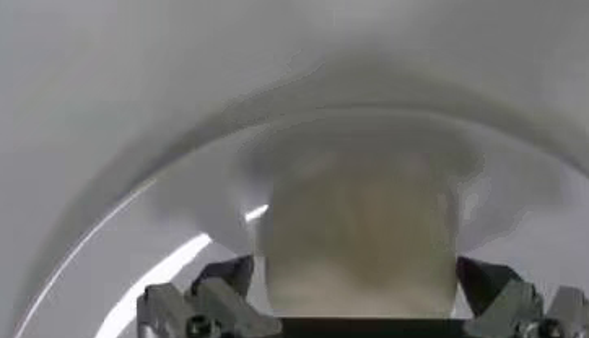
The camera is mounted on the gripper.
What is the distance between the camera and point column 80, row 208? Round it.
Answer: roughly 10 inches
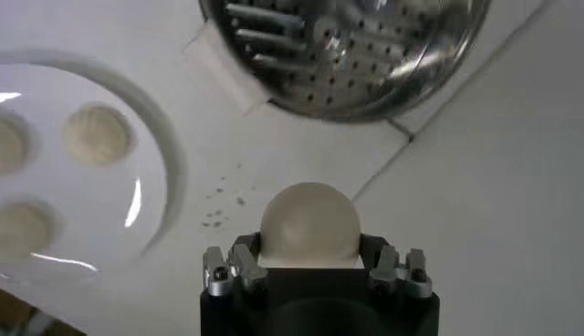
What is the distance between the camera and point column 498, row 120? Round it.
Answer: roughly 24 inches
